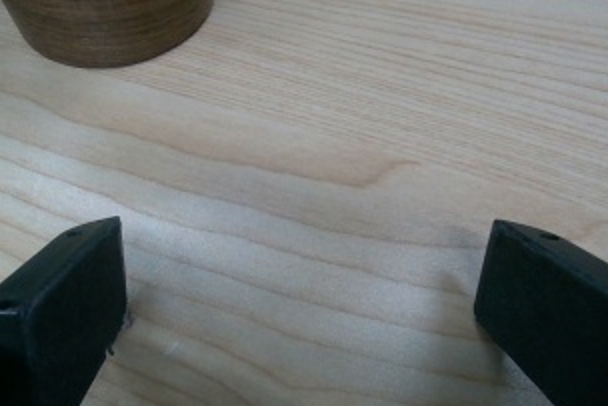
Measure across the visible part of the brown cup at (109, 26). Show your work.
Physical span ≈ 5.6 cm
Endpoints: (17, 26), (201, 26)
Span in pixels = 201 - 17 = 184 px
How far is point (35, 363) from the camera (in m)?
0.058
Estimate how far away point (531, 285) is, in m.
0.074
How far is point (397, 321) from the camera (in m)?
0.098
